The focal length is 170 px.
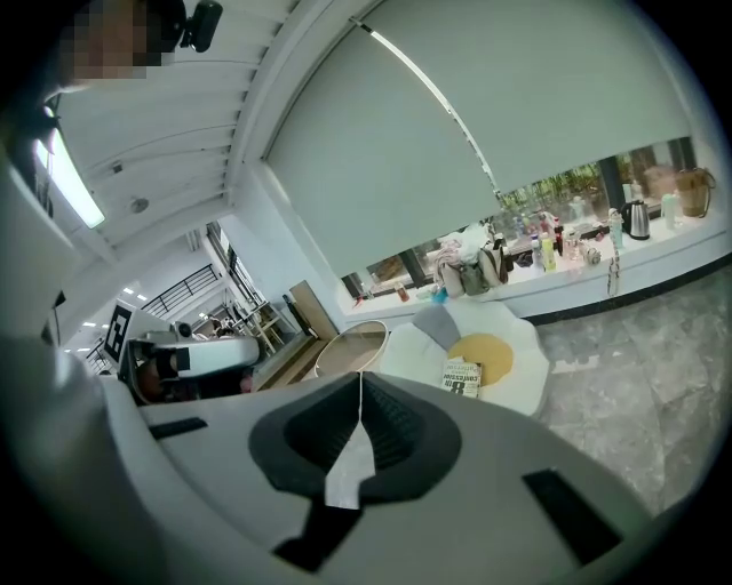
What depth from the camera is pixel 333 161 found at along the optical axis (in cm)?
128.4

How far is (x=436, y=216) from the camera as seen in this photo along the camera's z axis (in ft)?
3.63

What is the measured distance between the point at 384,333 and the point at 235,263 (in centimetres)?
566.2

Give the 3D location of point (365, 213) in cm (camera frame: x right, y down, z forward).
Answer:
(2.0, -65.4, 140.6)

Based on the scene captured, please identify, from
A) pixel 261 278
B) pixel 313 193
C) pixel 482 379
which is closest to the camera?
pixel 482 379

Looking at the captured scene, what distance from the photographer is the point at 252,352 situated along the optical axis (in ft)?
0.42

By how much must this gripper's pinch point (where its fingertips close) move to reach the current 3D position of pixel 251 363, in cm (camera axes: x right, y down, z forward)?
(-9.0, 1.2, 2.2)

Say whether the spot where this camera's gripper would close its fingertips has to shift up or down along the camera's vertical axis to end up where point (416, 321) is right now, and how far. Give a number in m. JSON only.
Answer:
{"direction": "down", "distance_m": 0.164}

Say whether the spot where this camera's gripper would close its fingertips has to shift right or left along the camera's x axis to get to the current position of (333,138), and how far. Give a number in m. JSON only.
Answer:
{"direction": "left", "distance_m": 0.240}

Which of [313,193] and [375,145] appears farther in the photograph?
[313,193]

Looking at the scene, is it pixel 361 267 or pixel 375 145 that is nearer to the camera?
pixel 375 145

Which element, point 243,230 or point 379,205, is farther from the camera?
point 243,230

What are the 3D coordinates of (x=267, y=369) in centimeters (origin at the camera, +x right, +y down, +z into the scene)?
(-140.2, 117.7, 220.4)

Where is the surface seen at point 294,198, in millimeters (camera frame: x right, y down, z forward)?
(-786, -1047, 1772)

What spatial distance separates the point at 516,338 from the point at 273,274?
3.00m

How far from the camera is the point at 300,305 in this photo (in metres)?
2.63

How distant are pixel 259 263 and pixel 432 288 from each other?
111.81 inches

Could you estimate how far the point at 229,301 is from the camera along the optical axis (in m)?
5.71

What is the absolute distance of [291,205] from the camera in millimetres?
1851

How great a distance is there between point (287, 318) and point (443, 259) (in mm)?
2658

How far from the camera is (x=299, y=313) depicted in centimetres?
279.0

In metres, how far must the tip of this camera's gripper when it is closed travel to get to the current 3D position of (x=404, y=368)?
0.85

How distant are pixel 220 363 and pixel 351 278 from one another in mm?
2016

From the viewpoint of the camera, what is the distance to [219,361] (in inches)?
4.32

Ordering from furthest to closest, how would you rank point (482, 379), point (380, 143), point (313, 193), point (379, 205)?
point (313, 193) → point (379, 205) → point (380, 143) → point (482, 379)

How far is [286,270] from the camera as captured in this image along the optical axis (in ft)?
7.56

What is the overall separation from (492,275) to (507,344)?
406 millimetres
